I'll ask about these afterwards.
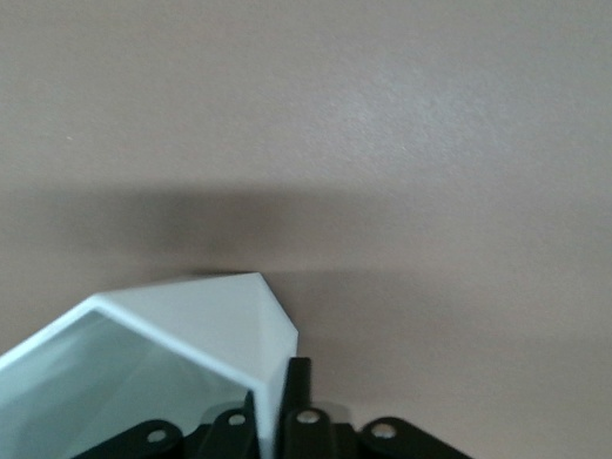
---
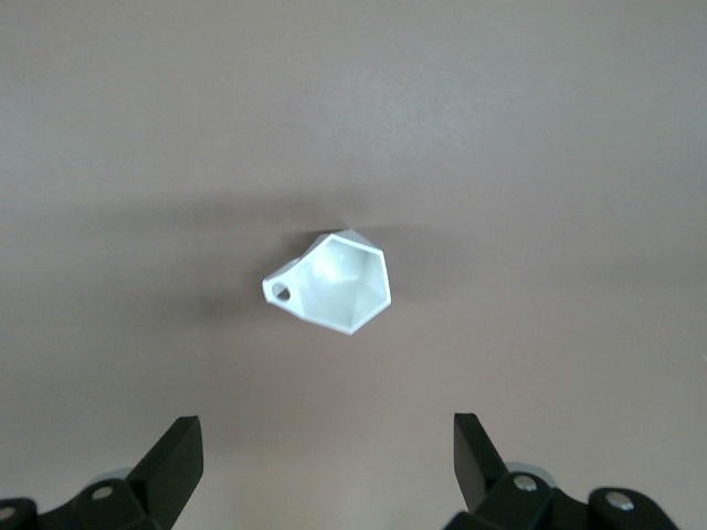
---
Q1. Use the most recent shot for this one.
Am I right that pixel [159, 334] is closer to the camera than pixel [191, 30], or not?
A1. no

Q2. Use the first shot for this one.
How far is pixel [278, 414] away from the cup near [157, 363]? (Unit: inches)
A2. 3.0

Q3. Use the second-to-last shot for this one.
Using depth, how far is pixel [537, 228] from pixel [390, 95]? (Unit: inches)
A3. 3.3

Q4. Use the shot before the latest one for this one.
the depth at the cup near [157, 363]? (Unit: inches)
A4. 7.0

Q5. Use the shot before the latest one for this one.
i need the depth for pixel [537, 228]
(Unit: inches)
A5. 7.4

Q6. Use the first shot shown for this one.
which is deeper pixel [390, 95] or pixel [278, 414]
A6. pixel [390, 95]

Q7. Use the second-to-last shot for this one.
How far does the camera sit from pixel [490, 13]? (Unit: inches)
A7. 7.0

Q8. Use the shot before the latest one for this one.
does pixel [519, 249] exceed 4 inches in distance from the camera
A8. yes

